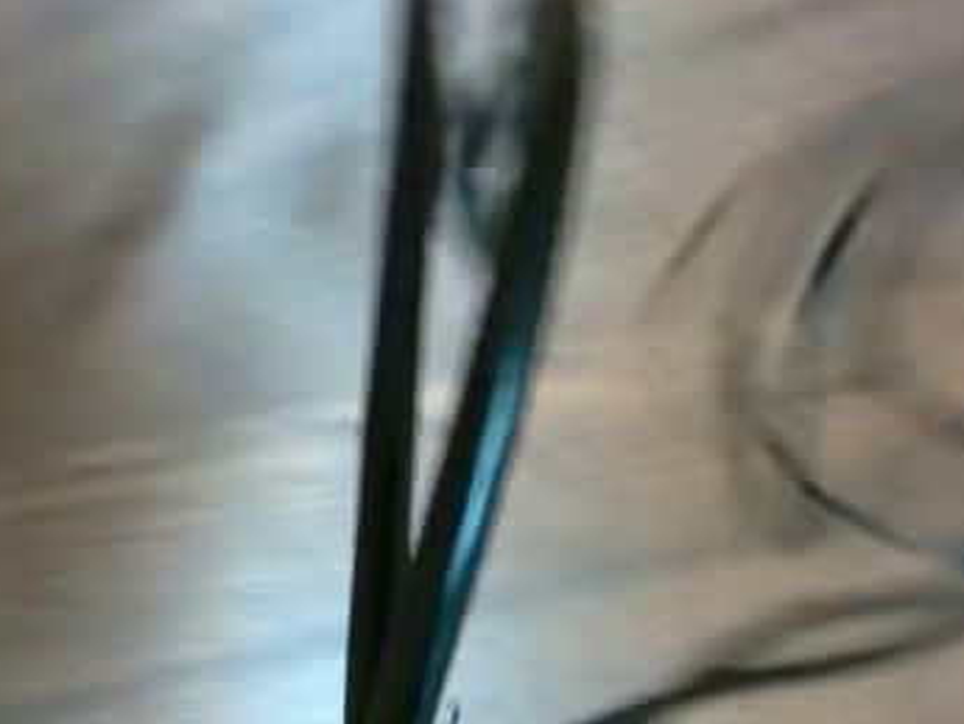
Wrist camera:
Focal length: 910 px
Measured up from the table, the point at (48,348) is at 0cm.
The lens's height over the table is 26cm.
